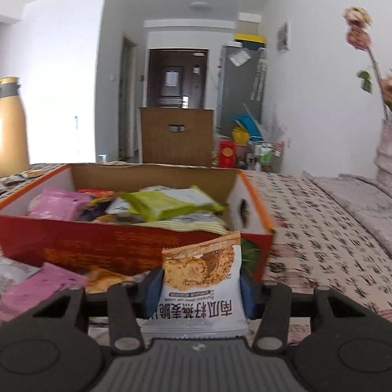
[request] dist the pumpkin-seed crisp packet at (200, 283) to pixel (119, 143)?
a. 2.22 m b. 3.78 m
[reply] b. 3.78 m
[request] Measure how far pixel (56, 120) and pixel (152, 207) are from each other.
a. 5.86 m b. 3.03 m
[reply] b. 3.03 m
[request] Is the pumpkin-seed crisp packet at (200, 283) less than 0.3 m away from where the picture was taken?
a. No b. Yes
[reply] b. Yes
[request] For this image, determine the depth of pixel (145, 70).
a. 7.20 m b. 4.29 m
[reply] b. 4.29 m
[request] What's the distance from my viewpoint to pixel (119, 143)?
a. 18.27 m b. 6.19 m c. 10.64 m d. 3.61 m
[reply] d. 3.61 m
